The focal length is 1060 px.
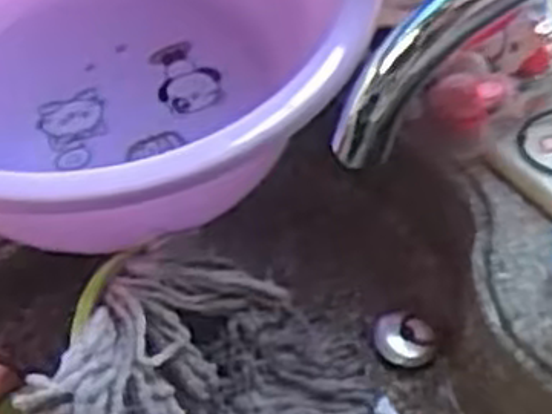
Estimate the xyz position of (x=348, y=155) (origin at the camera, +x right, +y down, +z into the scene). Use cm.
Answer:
(3.2, -2.3, 48.2)

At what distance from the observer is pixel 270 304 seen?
72.0 cm

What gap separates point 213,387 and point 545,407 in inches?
8.23

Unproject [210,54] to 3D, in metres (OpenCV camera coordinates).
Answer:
(-0.052, -0.121, 0.842)

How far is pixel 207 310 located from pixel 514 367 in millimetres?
196

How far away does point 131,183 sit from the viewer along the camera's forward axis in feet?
1.883

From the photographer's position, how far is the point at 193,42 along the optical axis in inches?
33.34

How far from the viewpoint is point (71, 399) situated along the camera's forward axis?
0.578m

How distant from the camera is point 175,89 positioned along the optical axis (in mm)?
820

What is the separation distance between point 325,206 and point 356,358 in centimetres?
15.2

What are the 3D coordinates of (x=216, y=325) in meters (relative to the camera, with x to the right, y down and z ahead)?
(-0.039, 0.077, 0.698)

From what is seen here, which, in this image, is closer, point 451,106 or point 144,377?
point 144,377

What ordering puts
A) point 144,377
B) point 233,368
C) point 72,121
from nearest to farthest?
point 144,377
point 233,368
point 72,121

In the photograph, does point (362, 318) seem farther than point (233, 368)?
Yes

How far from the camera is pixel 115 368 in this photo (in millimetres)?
603

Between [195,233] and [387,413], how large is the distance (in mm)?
189

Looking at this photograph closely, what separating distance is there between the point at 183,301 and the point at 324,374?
14.3cm

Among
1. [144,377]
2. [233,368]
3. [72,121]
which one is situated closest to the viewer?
[144,377]

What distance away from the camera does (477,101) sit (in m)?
0.722

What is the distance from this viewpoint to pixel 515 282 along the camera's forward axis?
72.1 centimetres

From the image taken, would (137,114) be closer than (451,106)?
No

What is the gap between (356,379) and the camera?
776 millimetres

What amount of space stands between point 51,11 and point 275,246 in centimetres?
26.3
